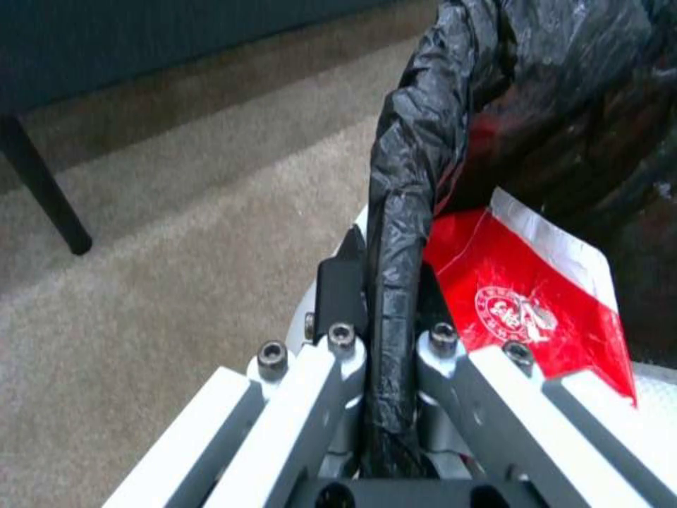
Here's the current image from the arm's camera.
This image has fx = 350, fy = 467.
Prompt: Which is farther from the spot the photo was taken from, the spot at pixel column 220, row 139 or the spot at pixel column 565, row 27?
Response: The spot at pixel column 220, row 139

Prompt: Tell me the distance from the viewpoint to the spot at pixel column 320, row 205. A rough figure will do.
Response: 56cm

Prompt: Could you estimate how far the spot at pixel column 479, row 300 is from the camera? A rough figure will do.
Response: 20cm

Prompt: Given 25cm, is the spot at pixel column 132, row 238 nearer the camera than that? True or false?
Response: False

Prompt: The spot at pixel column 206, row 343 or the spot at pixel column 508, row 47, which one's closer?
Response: The spot at pixel column 508, row 47

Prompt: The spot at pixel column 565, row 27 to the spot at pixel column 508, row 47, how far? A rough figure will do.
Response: 3cm

